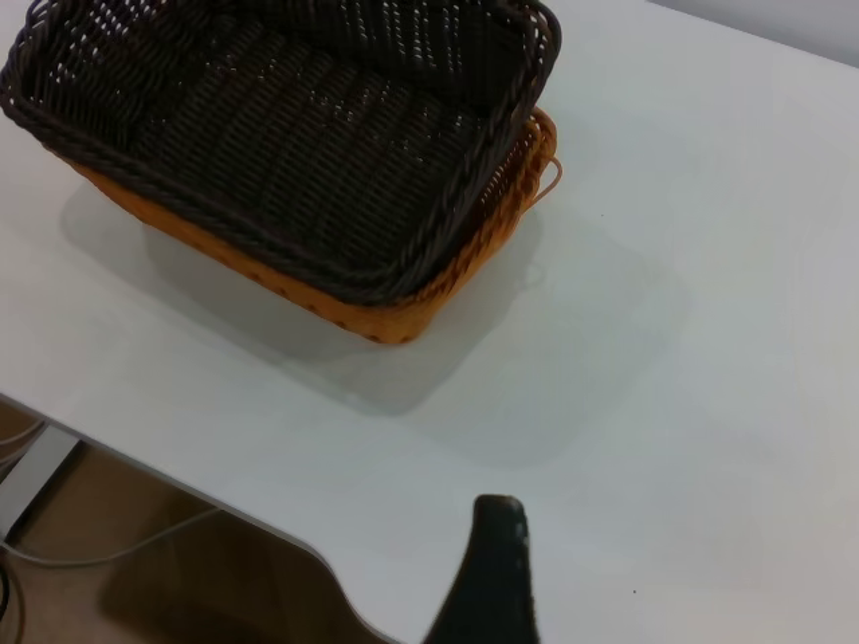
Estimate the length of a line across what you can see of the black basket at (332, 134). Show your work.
Real size ≈ 25.9 cm
Opposite edges: (58, 152), (505, 152)
Size in pixels = 505 − 58 = 447 px
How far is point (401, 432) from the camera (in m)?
0.517
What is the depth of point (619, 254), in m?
0.587
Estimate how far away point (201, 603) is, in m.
1.373
